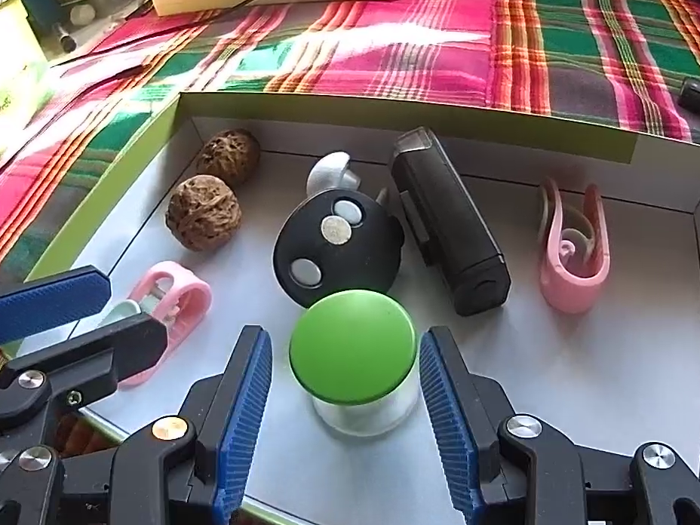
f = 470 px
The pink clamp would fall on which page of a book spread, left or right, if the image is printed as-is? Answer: right
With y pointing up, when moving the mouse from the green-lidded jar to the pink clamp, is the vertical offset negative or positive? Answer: positive
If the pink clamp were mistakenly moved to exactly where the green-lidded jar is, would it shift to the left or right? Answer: left
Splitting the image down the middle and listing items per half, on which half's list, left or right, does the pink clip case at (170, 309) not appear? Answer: right
